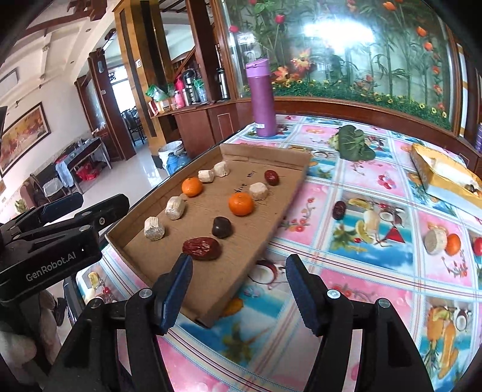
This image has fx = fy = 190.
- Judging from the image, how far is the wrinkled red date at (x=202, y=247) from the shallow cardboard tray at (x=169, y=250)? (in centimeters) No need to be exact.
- Best guess: 6 cm.
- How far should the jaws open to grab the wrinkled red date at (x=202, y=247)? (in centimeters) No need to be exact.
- Just about 3 cm.
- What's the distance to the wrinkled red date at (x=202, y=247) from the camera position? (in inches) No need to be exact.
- I'd say 8 in.
